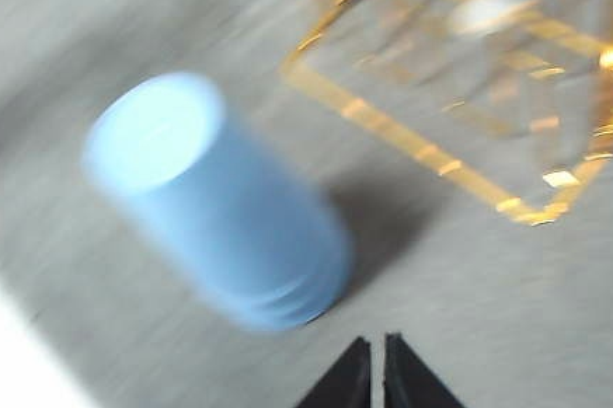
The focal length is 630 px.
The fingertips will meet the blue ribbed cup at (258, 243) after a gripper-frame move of 56 mm to the left, 54 mm down and 171 mm forward.
